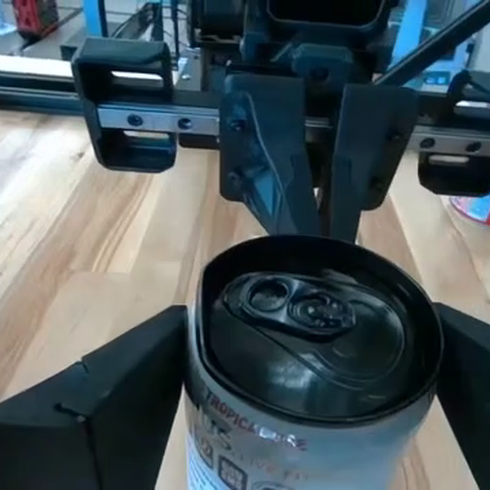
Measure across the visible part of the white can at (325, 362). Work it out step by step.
Real size ≈ 5.1 cm
Opposite edges: (188, 362), (438, 362)
Size in the image = 438 - 188 = 250 px
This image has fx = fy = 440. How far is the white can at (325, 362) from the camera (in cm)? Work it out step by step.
Depth = focal length · real size / size in the image = 440 · 5.1 / 250 = 9.0 cm
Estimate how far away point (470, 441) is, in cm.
8.5
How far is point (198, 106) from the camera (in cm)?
18.1
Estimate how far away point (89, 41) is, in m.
0.162
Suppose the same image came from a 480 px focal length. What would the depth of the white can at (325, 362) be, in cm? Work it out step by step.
Depth = focal length · real size / size in the image = 480 · 5.1 / 250 = 9.8 cm
